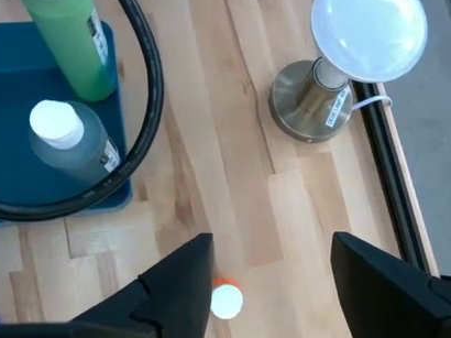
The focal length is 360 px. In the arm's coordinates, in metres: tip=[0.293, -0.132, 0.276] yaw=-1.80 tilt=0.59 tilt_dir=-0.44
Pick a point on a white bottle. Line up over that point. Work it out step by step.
White bottle: pixel (74, 146)
Spot straight below the gripper: (219, 265)
Offset right in the image ~ -0.109 m
Offset up in the image ~ 0.074 m
Image right, in the arm's axes = (cos(yaw), sin(yaw)) = (cos(-1.80), sin(-1.80)) = (-0.227, -0.974)
Image up, in the arm's axes = (-sin(yaw), cos(yaw)) = (0.974, -0.227)
Move = offset right * image right + offset up * image up = -0.109 * (-0.227, -0.974) + 0.074 * (0.974, -0.227) = (0.097, 0.089) m
New position = tip + move = (0.293, -0.132) + (0.097, 0.089) = (0.390, -0.043) m
Length of the move = sqrt(0.097**2 + 0.089**2) = 0.132 m
Already lined up (within 0.02 m)? 0.132 >= 0.02, so no
